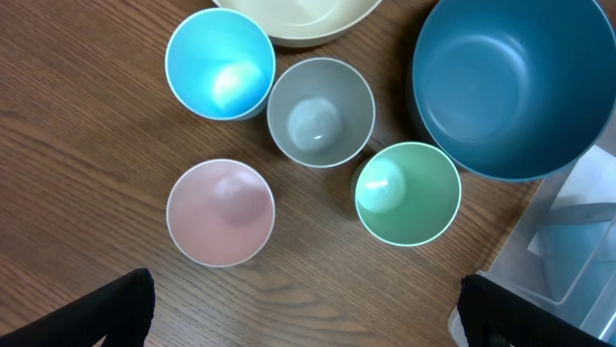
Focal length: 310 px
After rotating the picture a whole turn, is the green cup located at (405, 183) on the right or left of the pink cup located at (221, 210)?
Right.
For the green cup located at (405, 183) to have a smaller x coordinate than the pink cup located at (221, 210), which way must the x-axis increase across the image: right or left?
Left.
